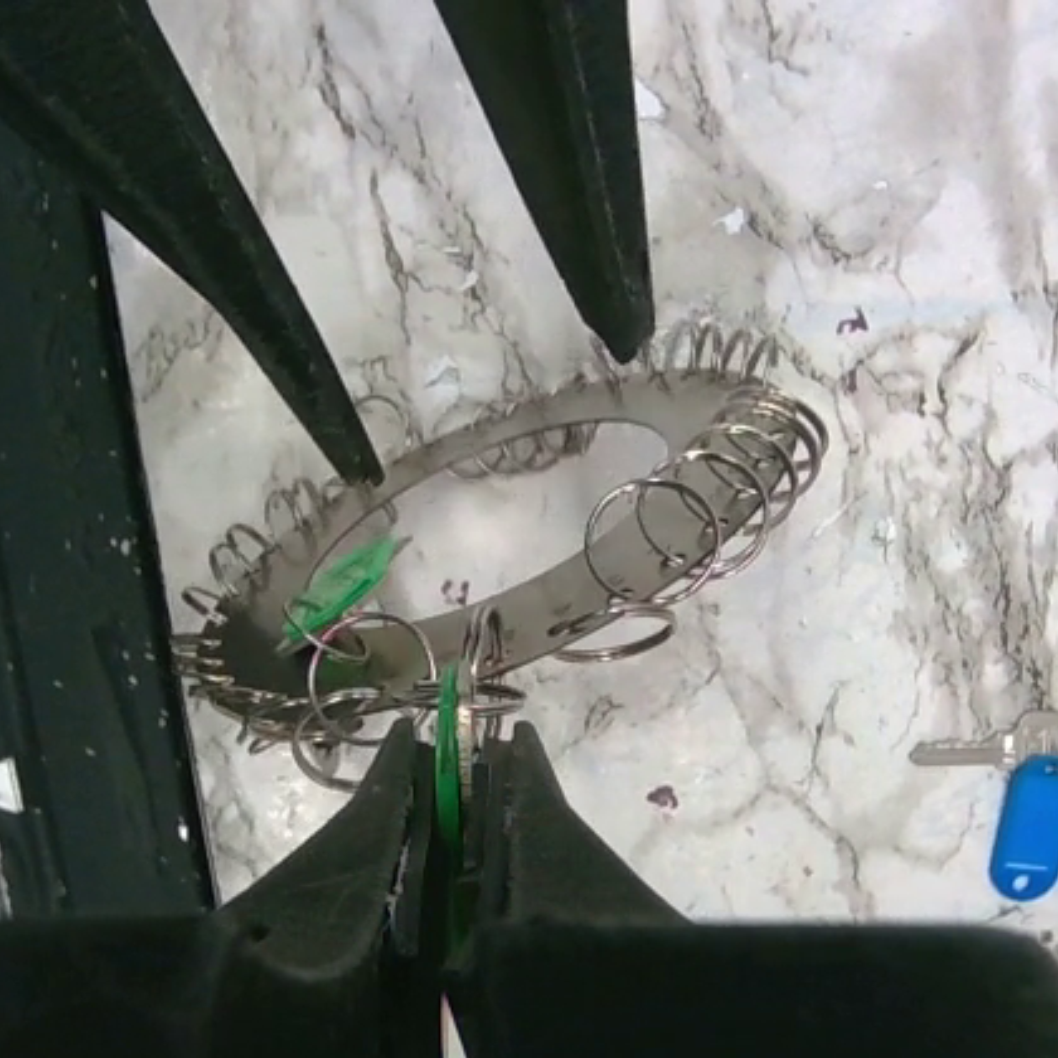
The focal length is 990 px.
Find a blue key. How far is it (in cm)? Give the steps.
Location: (1044, 792)
Endpoints: (1017, 900), (1053, 756)
Size in pixels = √((1053 − 1017)² + (900 − 756)²) = 148 px
True size ≈ 4.9 cm
Depth = focal length × true size / size in pixels = 990 × 4.9 / 148 = 32.8 cm
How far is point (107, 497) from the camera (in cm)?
28.4
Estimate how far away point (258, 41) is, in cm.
26.7
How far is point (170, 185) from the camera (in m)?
0.089
